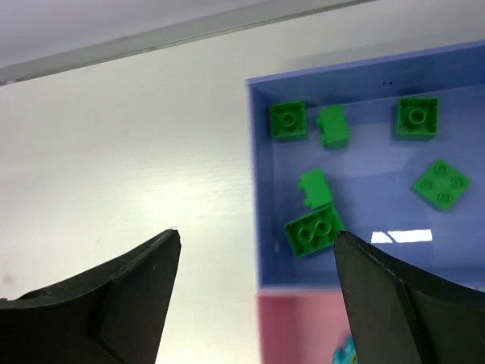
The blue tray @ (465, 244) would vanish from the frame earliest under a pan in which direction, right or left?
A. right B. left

B.

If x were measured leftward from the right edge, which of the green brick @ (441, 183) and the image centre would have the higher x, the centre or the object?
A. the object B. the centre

B.

